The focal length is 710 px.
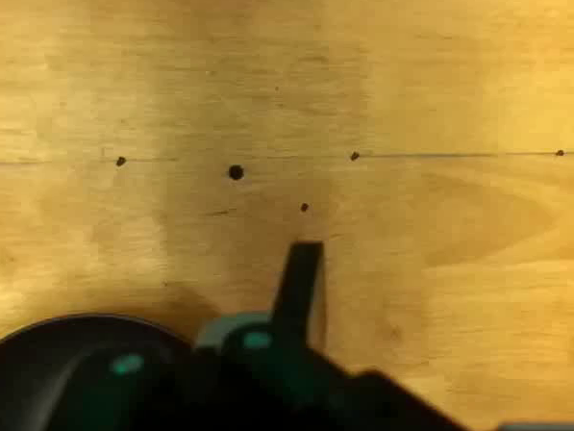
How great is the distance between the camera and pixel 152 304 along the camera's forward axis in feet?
1.501

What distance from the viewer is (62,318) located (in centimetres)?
42.7

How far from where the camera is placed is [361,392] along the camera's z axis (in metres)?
0.092

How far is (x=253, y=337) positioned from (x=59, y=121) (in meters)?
0.371

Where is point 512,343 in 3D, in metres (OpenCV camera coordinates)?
(0.154, 0.088, 0.463)

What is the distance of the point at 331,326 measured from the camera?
460 mm

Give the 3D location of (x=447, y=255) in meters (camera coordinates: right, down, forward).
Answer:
(0.107, 0.027, 0.461)

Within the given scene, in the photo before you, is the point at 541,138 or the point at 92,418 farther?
the point at 541,138

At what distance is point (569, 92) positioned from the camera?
461 mm

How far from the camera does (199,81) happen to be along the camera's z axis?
0.455 metres

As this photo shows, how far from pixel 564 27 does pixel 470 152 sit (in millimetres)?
108

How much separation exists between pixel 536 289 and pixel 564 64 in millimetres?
154

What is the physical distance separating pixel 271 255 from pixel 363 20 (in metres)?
0.163

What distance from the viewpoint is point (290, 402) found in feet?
0.317

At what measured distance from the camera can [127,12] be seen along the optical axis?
1.488 ft

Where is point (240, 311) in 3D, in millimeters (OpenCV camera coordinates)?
(-28, 61, 458)

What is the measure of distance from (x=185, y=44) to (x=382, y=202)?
15.7 cm

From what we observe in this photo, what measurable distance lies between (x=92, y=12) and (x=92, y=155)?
0.281 feet

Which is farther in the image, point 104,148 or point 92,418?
point 104,148

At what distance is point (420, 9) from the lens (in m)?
0.458

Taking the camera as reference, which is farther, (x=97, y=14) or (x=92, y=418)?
(x=97, y=14)
